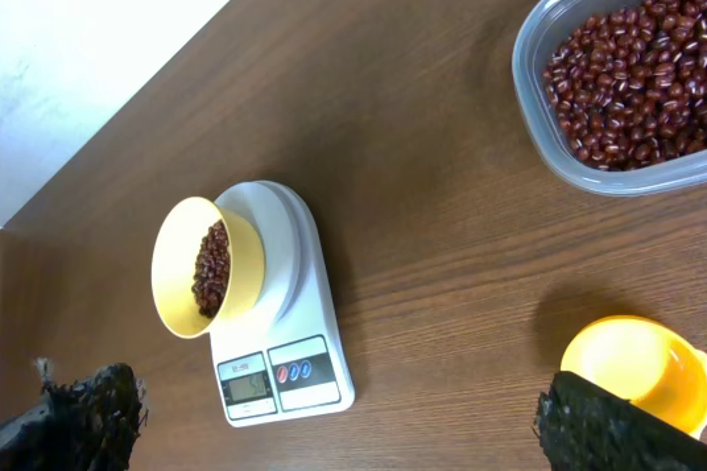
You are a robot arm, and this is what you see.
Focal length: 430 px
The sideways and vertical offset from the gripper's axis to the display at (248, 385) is 9.2 centimetres left and 22.2 centimetres down.
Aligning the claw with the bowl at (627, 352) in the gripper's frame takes 15.0 centimetres right and 8.1 centimetres down.
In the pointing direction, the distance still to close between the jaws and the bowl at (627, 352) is 10.9 centimetres.
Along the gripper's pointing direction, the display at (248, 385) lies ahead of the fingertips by 22.9 centimetres.
